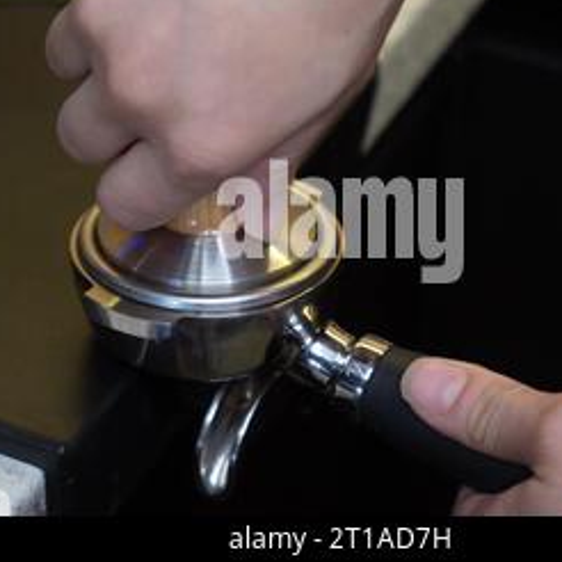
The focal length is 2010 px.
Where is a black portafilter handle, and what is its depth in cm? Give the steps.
Location: (423, 437)
Endpoints: (368, 382), (506, 490)
Size in the image = √((506 − 368)² + (490 − 382)²) = 175 px
True size ≈ 5.2 cm
Depth = focal length × true size ÷ size in the image = 2010 × 5.2 ÷ 175 = 59.7 cm
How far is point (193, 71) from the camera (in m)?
0.514
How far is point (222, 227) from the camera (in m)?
0.598
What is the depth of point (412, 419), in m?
0.599
